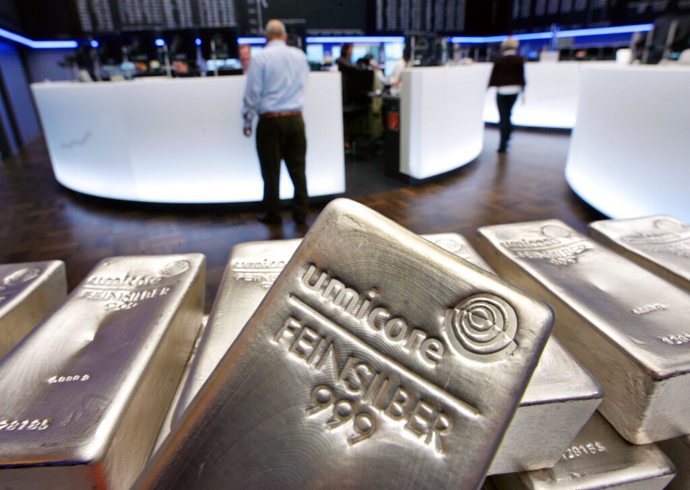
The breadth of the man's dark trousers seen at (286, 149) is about 0.4 metres.
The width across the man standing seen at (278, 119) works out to 0.5 metres.
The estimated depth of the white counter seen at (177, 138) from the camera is 4.7 metres.
